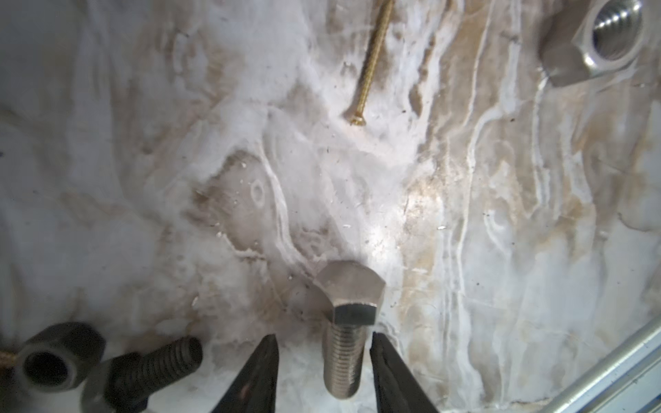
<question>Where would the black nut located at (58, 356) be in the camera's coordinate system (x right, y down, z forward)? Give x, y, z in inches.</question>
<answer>(-3.9, 1.9, 3.4)</answer>
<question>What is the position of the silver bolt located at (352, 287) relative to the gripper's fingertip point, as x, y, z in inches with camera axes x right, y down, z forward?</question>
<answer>(0.4, -1.1, -0.5)</answer>
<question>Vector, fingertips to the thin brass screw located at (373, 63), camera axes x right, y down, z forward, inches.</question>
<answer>(0.6, -3.9, -0.6)</answer>
